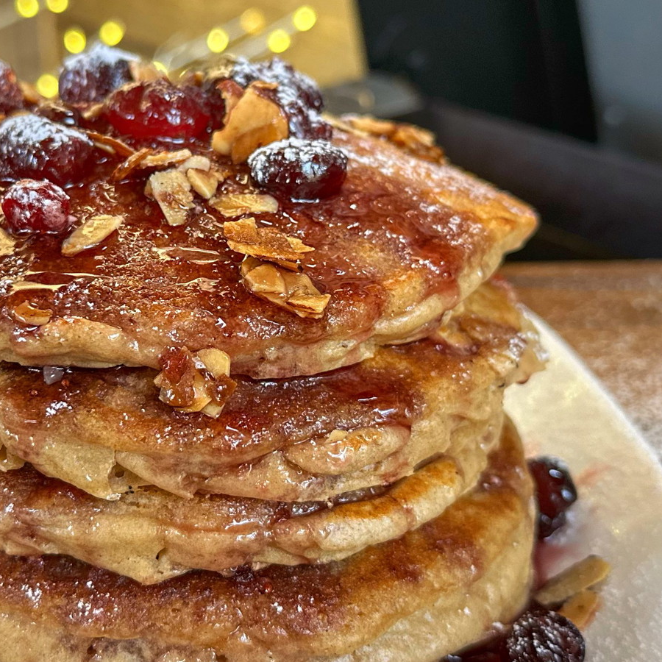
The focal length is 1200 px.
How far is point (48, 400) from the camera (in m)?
0.17
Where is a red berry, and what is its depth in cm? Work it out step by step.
Position in the image: (158, 111)
Edge pixels: (105, 107), (210, 115)
Apparent size = √((210 - 105)² + (115 - 107)²) = 105 px
True size ≈ 1.8 cm
Depth = focal length · true size / apparent size = 1200 · 1.8 / 105 = 20.6 cm
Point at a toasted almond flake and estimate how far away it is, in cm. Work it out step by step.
Position in the image: (283, 287)
Edge pixels: (240, 266), (325, 309)
Apparent size = √((325 - 240)² + (309 - 266)²) = 95 px
True size ≈ 1.3 cm
Depth = focal length · true size / apparent size = 1200 · 1.3 / 95 = 16.4 cm
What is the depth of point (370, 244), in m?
0.18
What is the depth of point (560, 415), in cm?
25.8
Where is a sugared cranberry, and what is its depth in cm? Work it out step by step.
Position in the image: (530, 641)
Edge pixels: (443, 658), (582, 632)
Apparent size = √((582 - 443)² + (658 - 632)²) = 141 px
True size ≈ 2.2 cm
Depth = focal length · true size / apparent size = 1200 · 2.2 / 141 = 18.7 cm
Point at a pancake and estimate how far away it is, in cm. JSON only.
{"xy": [178, 442], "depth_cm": 16.7}
